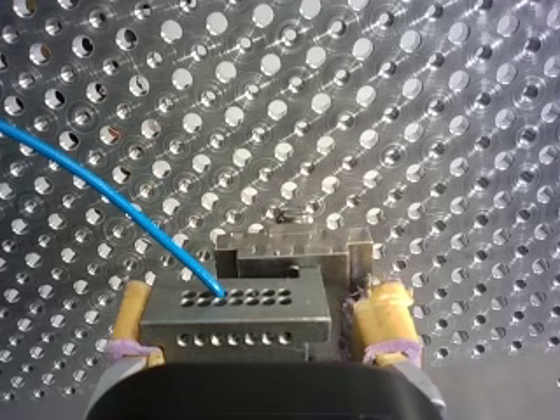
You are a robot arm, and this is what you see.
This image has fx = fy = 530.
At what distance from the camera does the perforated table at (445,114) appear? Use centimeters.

Approx. 26.6 cm.

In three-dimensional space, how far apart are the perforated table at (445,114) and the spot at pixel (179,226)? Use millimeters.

Approx. 150 mm.

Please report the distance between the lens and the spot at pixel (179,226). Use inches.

Approx. 11.4 in.

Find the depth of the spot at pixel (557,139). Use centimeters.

Approx. 27.2 cm.

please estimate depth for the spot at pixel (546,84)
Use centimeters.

Approx. 26.0 cm.

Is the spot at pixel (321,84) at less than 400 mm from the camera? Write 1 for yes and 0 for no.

1

